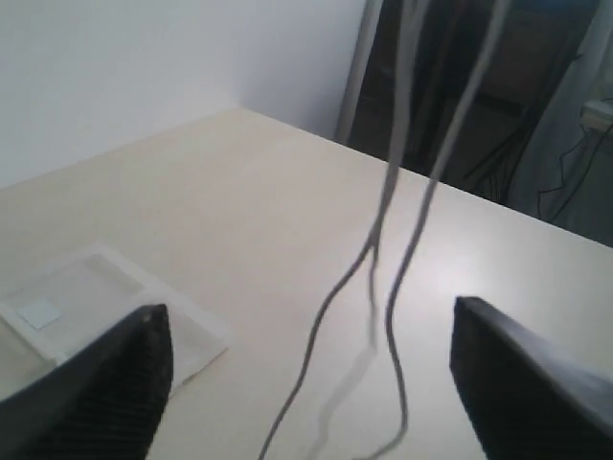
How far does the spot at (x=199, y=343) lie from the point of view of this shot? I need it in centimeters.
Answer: about 40.7 cm
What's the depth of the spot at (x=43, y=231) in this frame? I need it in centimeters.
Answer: about 49.4 cm
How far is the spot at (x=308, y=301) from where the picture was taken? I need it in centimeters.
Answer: about 47.8 cm
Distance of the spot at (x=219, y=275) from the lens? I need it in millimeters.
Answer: about 486 mm
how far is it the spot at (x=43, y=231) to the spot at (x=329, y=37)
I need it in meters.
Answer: about 0.759 m
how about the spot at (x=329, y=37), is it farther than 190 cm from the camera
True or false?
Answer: false
